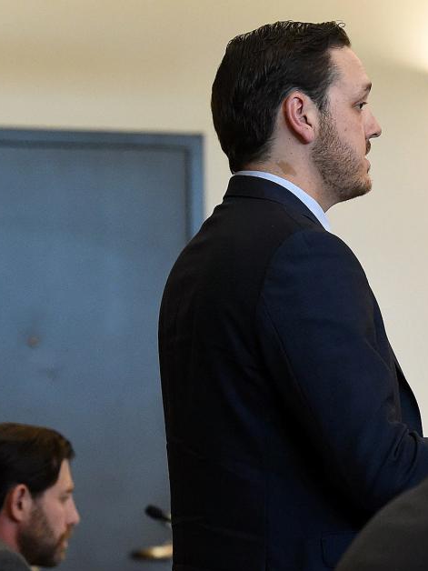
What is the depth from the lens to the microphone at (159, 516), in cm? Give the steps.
Edge pixels: (144, 507), (171, 522)
True size parallel to the image plane ≈ 8.4 cm
Apparent size = √((171 − 144)² + (522 − 507)²) = 31 px
Focal length ≈ 2660 px
Depth = focal length × true size / apparent size = 2660 × 8.4 / 31 = 720.8 cm
